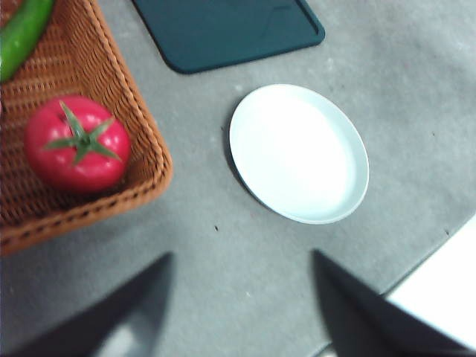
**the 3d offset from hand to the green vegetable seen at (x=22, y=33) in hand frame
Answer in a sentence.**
Go 0.212 meters left, 0.088 meters up and 0.246 meters forward.

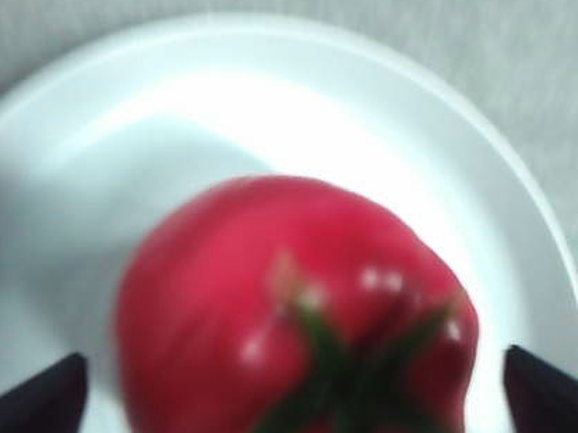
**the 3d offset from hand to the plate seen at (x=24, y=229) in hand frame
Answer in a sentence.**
Go 0.072 meters left, 0.009 meters up and 0.048 meters forward.

